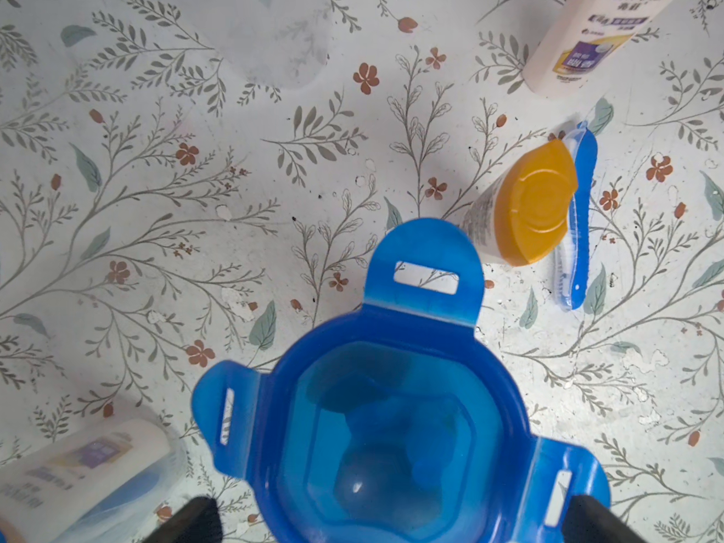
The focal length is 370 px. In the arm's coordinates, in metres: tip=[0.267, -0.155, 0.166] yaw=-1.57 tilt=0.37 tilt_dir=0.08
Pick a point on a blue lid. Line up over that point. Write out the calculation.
Blue lid: pixel (348, 444)
Spot straight below the gripper: (410, 362)
Error right in the image ≈ -0.016 m
Error up in the image ≈ 0.013 m (measured in the arm's xy plane; from this camera angle, the point appears below the landing spot)
Image right, in the arm's axes = (cos(yaw), sin(yaw)) = (cos(-1.57), sin(-1.57)) = (0.001, -1.000)
Image up, in the arm's axes = (-sin(yaw), cos(yaw)) = (1.000, 0.001)
Move = error right · image right + error up · image up = -0.016 · (0.001, -1.000) + 0.013 · (1.000, 0.001) = (0.013, 0.016) m
Target = tip + move = (0.267, -0.155) + (0.013, 0.016) = (0.280, -0.139) m
Length of the move = √(0.013² + 0.016²) = 0.021 m
Lined up to begin with (within 0.02 m)? 0.021 ≥ 0.02, so no
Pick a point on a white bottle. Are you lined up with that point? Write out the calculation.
White bottle: pixel (609, 10)
Spot straight below the gripper: (410, 362)
Error right in the image ≈ 0.087 m
Error up in the image ≈ 0.165 m
Image right, in the arm's axes = (cos(yaw), sin(yaw)) = (cos(-1.57), sin(-1.57)) = (0.001, -1.000)
Image up, in the arm's axes = (-sin(yaw), cos(yaw)) = (1.000, 0.001)
Move = error right · image right + error up · image up = 0.087 · (0.001, -1.000) + 0.165 · (1.000, 0.001) = (0.165, -0.087) m
Target = tip + move = (0.267, -0.155) + (0.165, -0.087) = (0.432, -0.242) m
Length of the move = √(0.165² + (-0.087)²) = 0.187 m
Lined up (within 0.02 m)? 0.187 ≥ 0.02, so no
